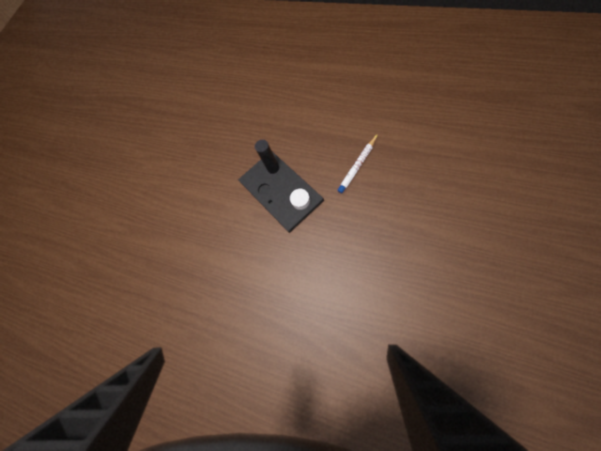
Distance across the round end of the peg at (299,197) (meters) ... 0.02
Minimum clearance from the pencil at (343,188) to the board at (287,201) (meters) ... 0.02
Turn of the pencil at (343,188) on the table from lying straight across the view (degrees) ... 56
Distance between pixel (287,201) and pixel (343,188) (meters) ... 0.07
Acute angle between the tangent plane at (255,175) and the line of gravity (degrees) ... 90
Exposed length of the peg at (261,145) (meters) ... 0.06
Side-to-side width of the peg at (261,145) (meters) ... 0.02
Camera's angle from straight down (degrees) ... 21
